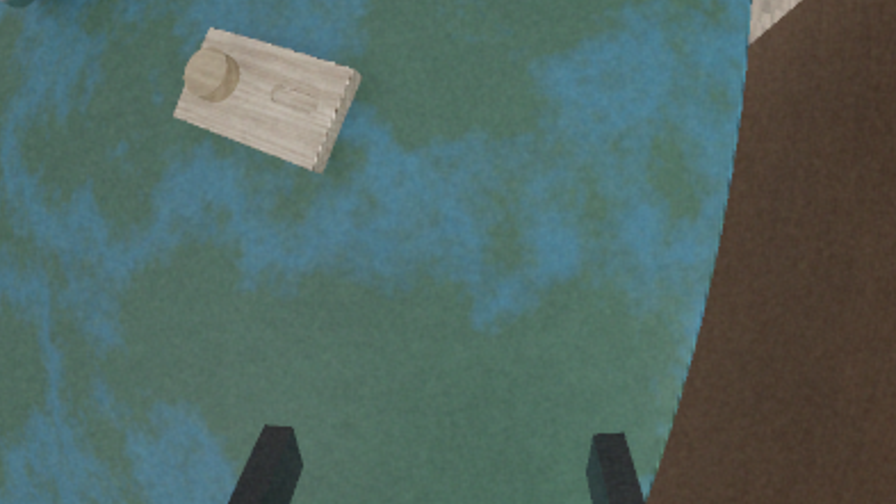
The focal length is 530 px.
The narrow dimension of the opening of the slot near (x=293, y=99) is 0.7 cm.
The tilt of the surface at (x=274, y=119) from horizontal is 1°.
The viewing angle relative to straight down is 7°.
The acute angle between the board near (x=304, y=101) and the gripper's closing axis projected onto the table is 21°.
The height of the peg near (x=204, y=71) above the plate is 1.2 cm.
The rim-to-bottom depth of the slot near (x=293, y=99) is 0.4 cm.
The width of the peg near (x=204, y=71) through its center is 2.1 cm.
